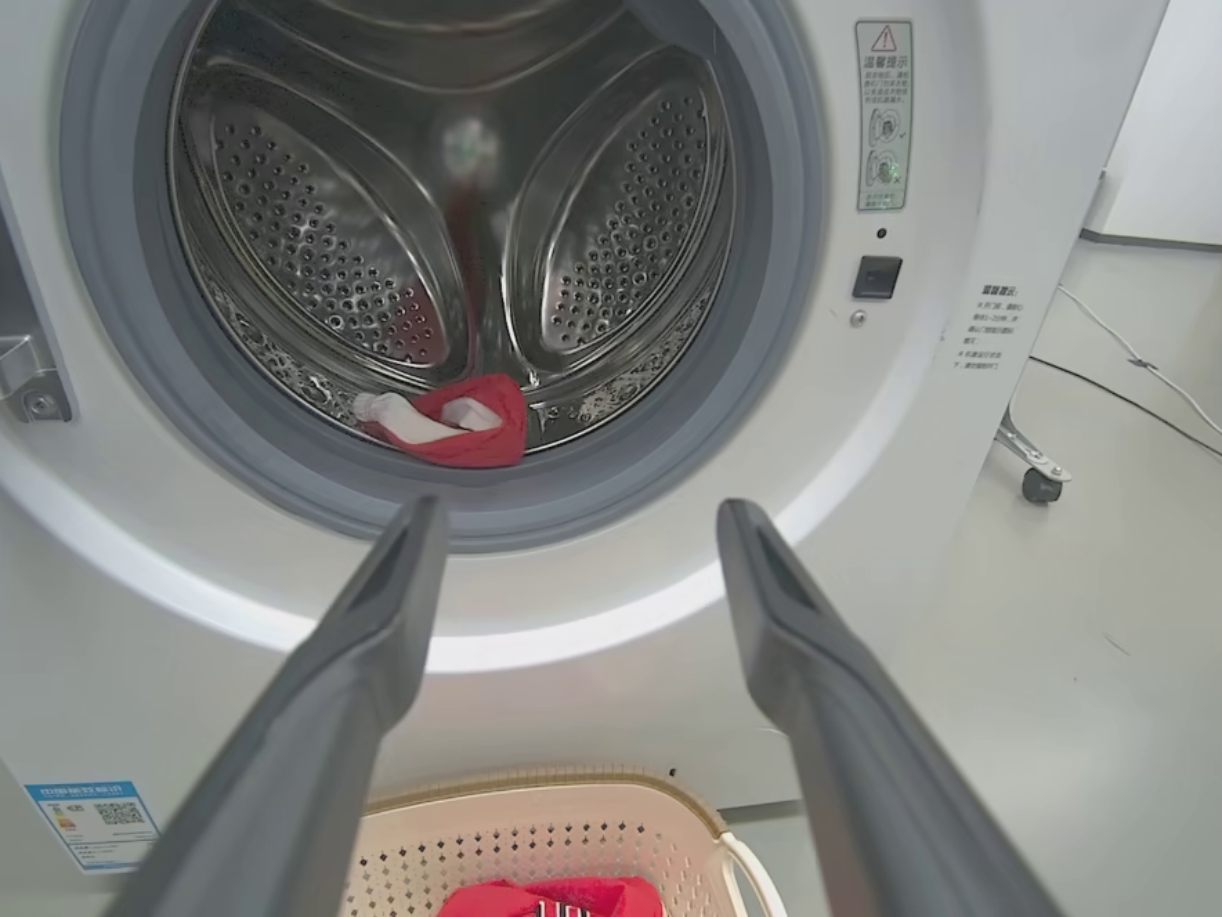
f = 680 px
Does a 0.05 m opening suffice to grasp the fabric at pixel column 456, row 428 across its width? (yes/no) -> No.
Tell me how far into the scene the basket at pixel column 542, row 825 sits, measured from the camera. Give it in metres. A rough figure will do. Just the number. -> 0.44
Work out how far the fabric at pixel column 456, row 428 is from the camera's viewpoint. Give it in metres. A rough figure will do. Just the number. -> 0.41
